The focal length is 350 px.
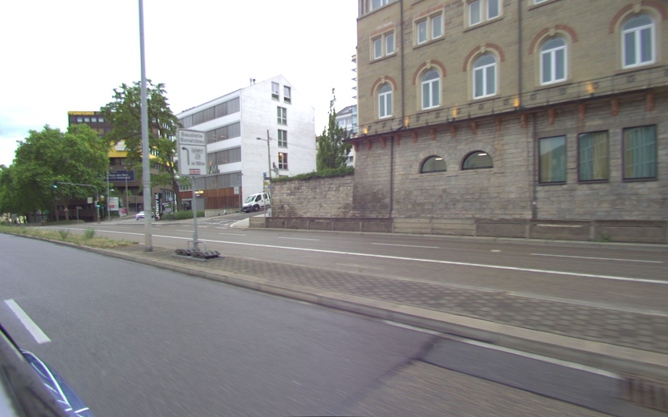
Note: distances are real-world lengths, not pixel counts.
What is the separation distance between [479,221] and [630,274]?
28.5 feet

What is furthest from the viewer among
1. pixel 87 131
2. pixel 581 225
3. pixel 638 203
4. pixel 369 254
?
pixel 87 131

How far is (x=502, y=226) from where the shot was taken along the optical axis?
48.7ft

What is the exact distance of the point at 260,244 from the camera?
13.9m

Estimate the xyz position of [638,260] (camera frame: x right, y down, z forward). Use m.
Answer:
(7.89, 1.31, 8.83)

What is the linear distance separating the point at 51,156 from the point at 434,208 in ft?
234

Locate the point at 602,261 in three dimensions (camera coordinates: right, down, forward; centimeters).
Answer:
(679, 132, 862)

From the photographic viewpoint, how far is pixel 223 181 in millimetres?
49868

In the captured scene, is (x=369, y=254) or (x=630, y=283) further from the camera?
(x=369, y=254)

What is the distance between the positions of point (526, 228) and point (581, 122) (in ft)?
20.5

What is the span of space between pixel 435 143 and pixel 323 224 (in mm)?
8244

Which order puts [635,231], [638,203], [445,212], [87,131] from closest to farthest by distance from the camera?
1. [635,231]
2. [638,203]
3. [445,212]
4. [87,131]

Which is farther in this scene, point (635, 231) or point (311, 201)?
point (311, 201)

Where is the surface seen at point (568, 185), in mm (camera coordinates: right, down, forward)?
(11332, -1032, 16390)

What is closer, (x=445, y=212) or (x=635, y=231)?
(x=635, y=231)

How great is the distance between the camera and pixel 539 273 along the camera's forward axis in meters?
7.10

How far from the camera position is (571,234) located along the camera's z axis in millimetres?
13250

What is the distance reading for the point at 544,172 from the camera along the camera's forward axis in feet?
56.6

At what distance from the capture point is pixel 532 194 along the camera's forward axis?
686 inches

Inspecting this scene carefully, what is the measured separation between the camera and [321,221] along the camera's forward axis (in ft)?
71.5

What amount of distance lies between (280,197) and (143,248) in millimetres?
18975

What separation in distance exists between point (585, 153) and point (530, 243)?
6245mm

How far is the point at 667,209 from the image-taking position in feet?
46.5
